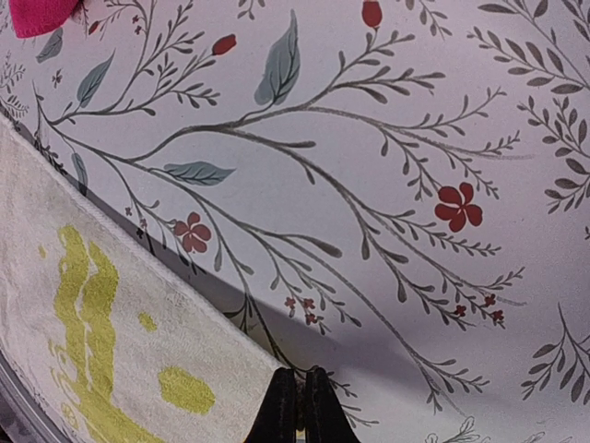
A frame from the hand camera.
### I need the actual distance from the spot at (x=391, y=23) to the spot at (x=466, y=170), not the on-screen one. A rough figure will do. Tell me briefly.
Straight line: 49 mm.

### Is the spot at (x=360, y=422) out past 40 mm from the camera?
yep

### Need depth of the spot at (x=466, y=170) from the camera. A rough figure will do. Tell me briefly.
I'd estimate 80 mm.

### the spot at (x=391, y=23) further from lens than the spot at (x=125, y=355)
nope

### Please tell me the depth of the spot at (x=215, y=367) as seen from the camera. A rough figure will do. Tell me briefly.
It's 113 mm away.

